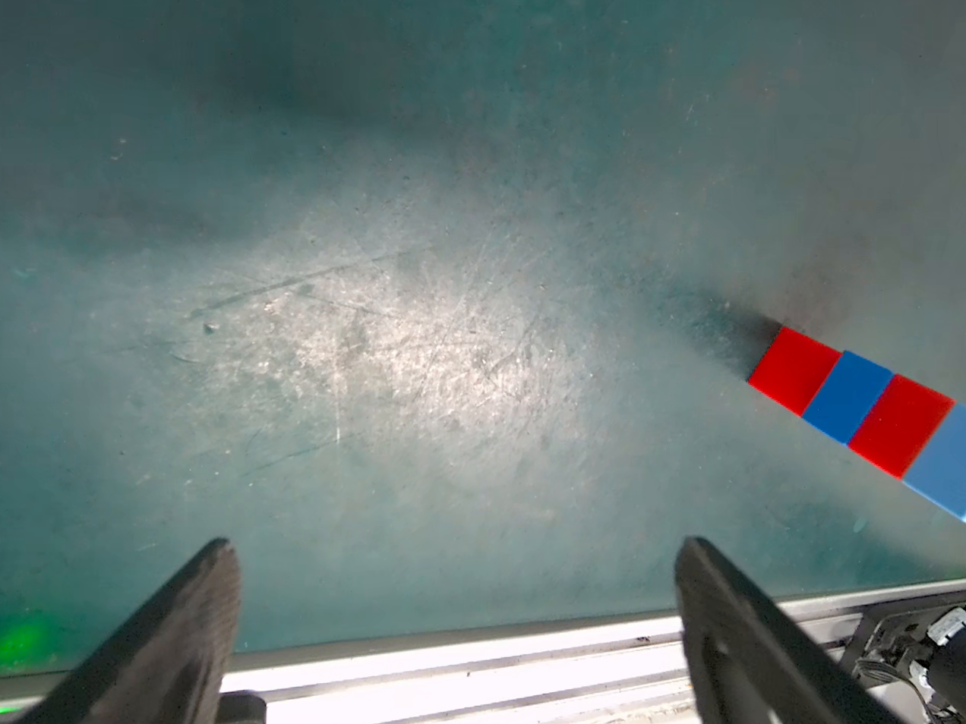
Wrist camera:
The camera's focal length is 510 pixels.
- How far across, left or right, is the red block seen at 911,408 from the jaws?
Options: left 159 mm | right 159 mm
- right 159 mm
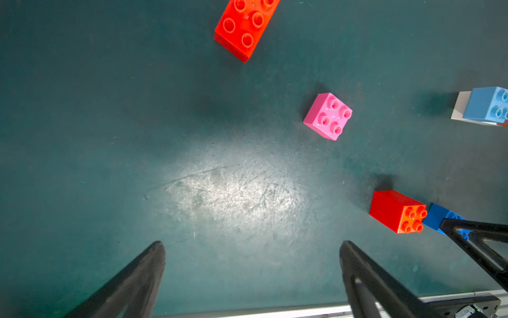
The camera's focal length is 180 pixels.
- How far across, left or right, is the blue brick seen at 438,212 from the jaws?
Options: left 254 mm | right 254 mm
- right 254 mm
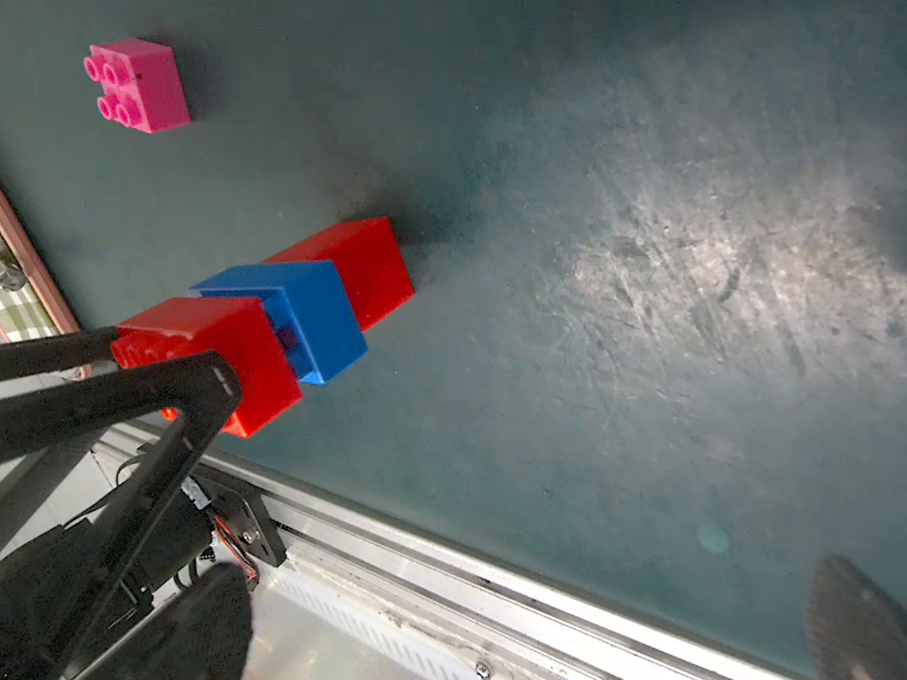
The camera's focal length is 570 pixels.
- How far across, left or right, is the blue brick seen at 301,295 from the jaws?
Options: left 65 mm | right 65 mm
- left 65 mm
